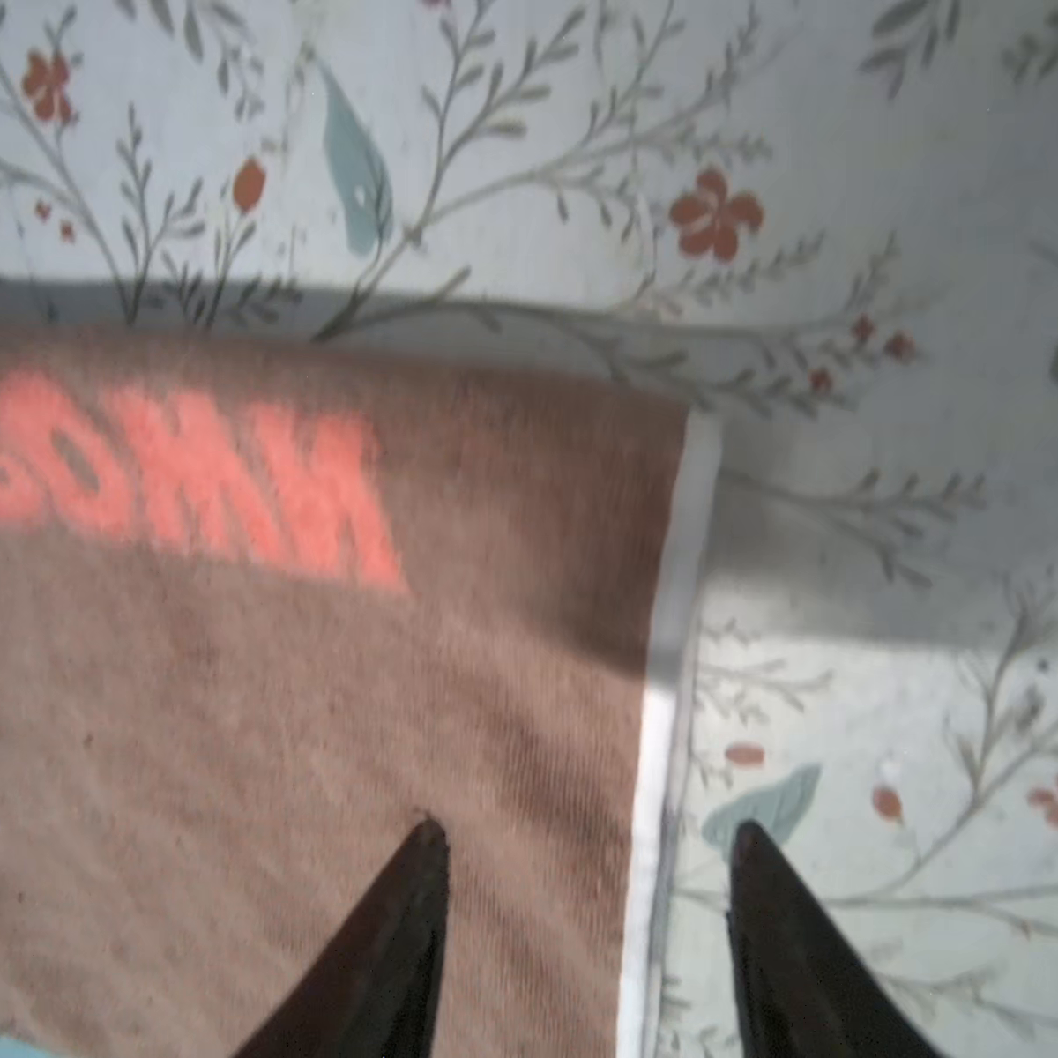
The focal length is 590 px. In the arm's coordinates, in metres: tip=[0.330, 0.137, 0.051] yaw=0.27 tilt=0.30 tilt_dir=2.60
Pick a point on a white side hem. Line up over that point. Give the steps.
White side hem: pixel (658, 778)
Going straight down, the gripper lands at: (618, 726)
Gap right in the image ≈ 0.009 m
Gap up in the image ≈ -0.013 m
Image right, in the arm's axes = (cos(yaw), sin(yaw)) = (cos(0.27), sin(0.27)) = (0.964, 0.267)
Image up, in the arm's axes = (-sin(yaw), cos(yaw)) = (-0.267, 0.964)
Move = gap right × image right + gap up × image up = 0.009 × (0.964, 0.267) + (-0.013) × (-0.267, 0.964) = (0.012, -0.010) m
New position = tip + move = (0.330, 0.137) + (0.012, -0.010) = (0.342, 0.127) m
Distance to move = √(0.012² + (-0.010)²) = 0.016 m
Lined up before the move (within 0.02 m)? 0.016 < 0.02, so yes
